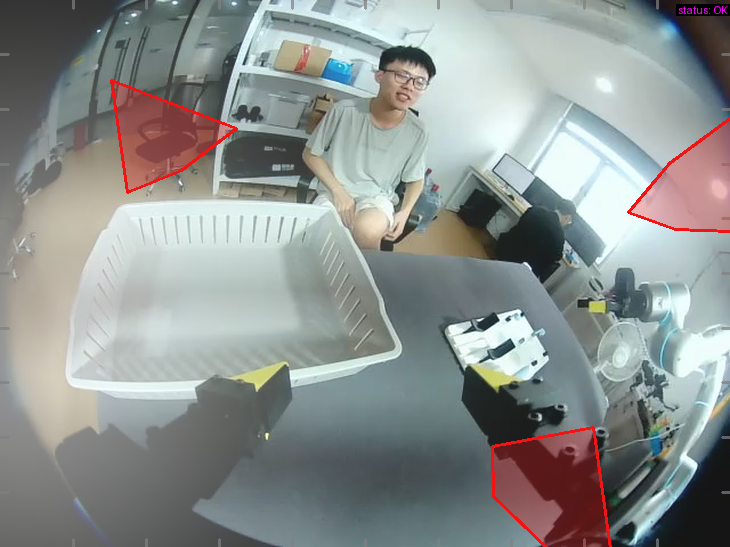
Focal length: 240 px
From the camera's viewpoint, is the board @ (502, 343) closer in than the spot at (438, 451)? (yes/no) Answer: no
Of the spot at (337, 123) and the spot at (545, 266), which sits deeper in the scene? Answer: spot at (545, 266)
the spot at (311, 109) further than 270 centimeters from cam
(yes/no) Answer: no
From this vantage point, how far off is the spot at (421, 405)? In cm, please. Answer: 27.0
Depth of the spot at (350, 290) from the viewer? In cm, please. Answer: 29.7
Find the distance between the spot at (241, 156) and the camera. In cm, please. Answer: 137.2
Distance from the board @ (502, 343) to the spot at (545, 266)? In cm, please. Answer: 167.6
